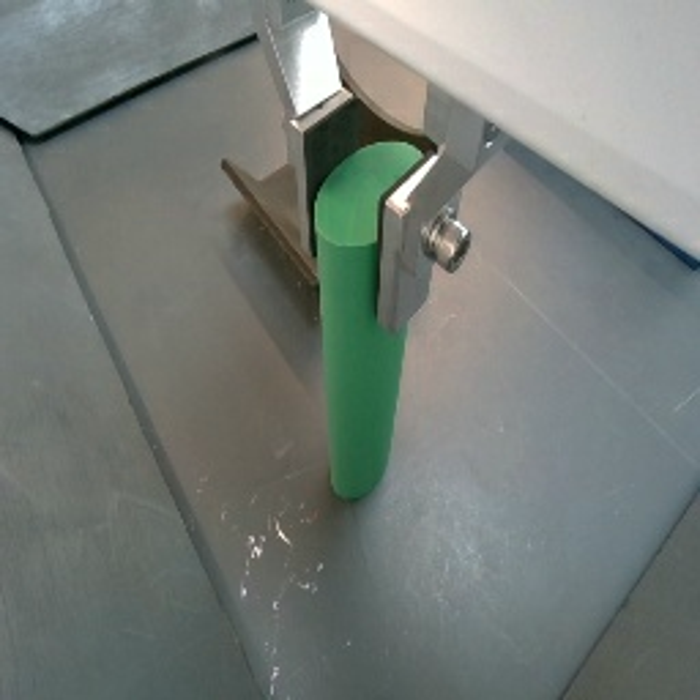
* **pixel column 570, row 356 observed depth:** 28.5 cm
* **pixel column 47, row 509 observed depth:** 19.1 cm
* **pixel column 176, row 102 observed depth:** 42.0 cm
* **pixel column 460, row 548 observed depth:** 23.3 cm
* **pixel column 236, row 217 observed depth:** 34.8 cm
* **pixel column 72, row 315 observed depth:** 28.2 cm
